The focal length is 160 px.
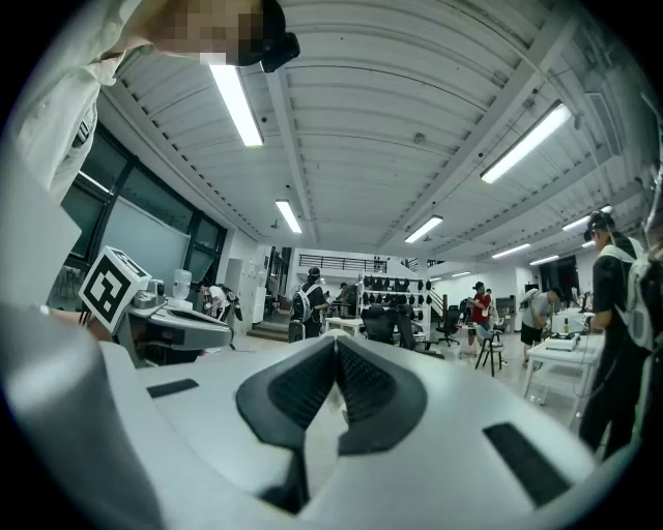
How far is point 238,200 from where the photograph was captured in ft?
8.80

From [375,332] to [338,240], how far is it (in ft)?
9.55

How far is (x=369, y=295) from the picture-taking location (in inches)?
151.53

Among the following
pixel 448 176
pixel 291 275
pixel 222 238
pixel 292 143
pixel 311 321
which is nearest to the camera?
pixel 292 143

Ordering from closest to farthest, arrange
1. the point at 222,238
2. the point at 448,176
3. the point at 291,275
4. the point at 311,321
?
the point at 448,176
the point at 311,321
the point at 222,238
the point at 291,275

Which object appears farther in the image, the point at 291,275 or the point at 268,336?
the point at 291,275

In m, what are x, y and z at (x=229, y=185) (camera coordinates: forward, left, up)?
(2.240, 1.878, 1.303)

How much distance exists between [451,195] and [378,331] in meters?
2.59

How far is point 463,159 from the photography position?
1.24m

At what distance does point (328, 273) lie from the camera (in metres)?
5.33

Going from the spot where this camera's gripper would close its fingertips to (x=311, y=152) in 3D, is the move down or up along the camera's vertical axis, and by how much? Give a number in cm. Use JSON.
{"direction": "up", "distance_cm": 137.9}

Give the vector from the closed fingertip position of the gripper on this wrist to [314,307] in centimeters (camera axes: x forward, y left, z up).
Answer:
(206.0, 32.4, -62.7)

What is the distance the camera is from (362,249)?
463.8cm

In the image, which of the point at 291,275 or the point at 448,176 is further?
the point at 291,275

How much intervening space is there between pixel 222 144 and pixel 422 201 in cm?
295.7

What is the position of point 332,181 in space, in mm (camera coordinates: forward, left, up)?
(2186, 82, 1184)

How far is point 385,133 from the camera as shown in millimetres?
1327

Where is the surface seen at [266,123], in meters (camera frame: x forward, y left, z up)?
(1.240, 0.745, 1.444)

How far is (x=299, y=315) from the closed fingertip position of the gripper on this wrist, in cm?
218.2

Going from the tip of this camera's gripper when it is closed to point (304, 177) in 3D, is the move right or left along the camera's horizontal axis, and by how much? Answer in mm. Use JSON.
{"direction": "left", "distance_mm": 469}

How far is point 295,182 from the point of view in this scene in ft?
6.50

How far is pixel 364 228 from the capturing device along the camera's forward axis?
12.152 feet

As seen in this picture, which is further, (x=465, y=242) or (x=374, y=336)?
(x=465, y=242)

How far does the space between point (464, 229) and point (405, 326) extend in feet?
9.18

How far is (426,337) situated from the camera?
135.50 inches

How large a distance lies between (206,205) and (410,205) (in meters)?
3.89

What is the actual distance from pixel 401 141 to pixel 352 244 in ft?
11.16
